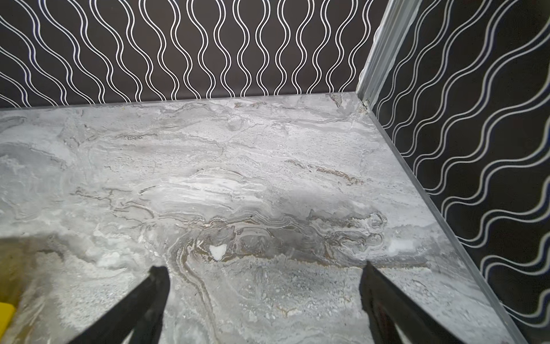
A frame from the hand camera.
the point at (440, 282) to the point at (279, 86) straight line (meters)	0.43
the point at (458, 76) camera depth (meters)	0.28
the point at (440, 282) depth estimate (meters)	0.22
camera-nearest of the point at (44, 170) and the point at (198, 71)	point at (44, 170)
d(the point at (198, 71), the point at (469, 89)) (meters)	0.47
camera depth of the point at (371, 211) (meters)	0.27
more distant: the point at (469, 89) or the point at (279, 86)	point at (279, 86)
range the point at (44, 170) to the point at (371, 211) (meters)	0.52
